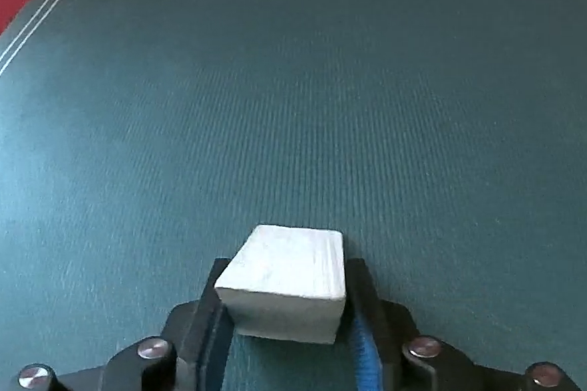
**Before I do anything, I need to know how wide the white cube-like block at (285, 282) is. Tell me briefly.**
About 3.1 centimeters.

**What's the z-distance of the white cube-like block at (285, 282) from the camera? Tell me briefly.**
Close to 9.6 centimeters.

